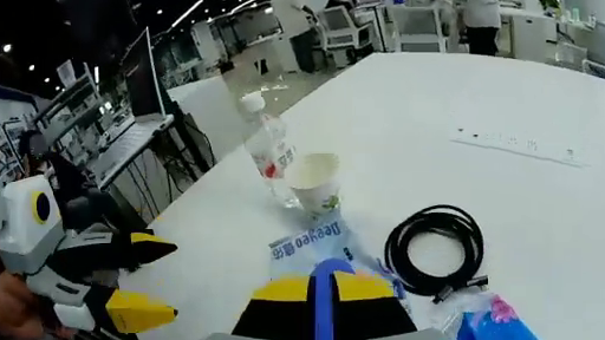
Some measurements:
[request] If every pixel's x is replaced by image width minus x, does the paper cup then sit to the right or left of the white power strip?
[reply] right
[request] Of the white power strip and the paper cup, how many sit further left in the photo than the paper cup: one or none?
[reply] none
